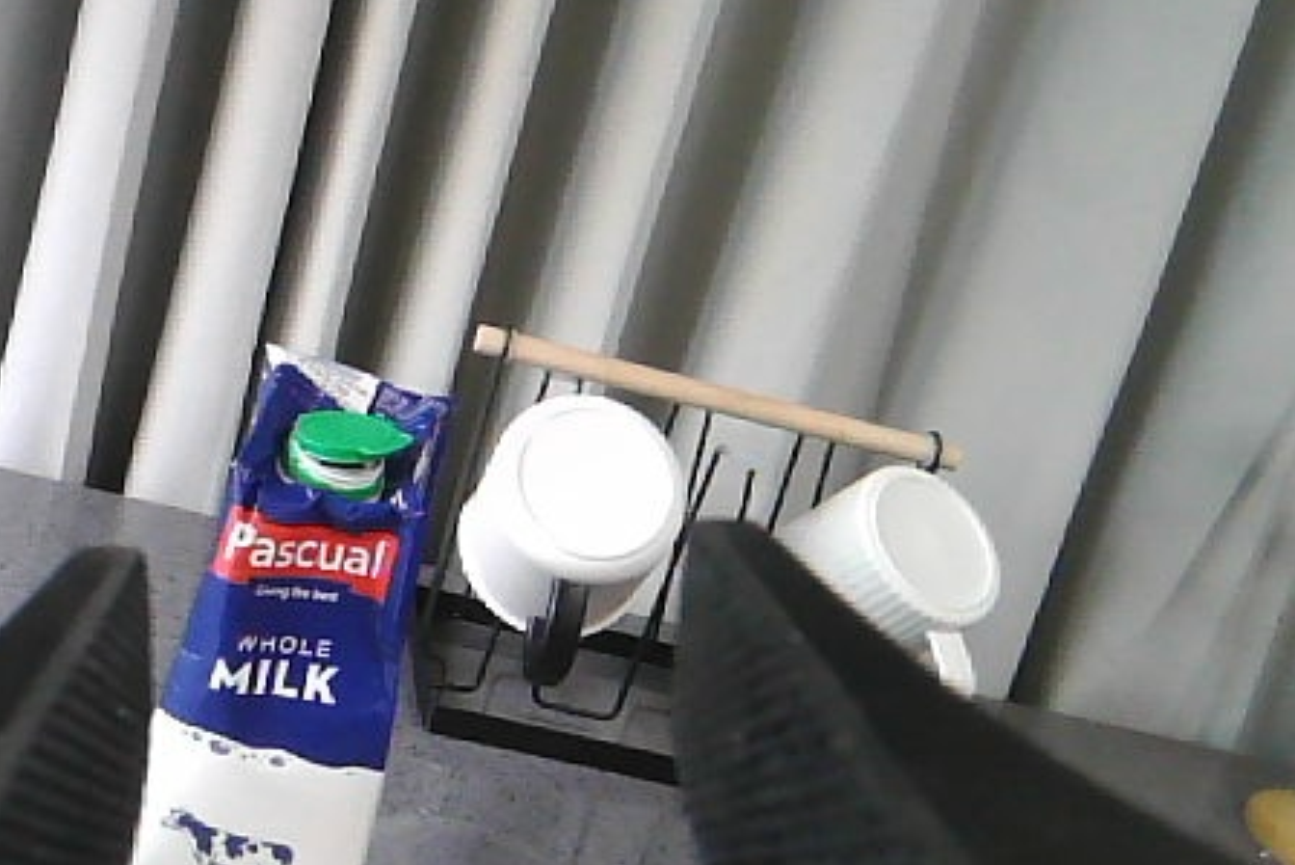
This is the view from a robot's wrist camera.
**the cup located at (x=570, y=519) how wide
[cm]**
Best guess: 8.3 cm.

**The cup located at (x=570, y=519) — depth? [cm]**
61.1 cm from the camera.

**Length of the cup located at (x=570, y=519) (longest side)? [cm]**
close to 11.7 cm

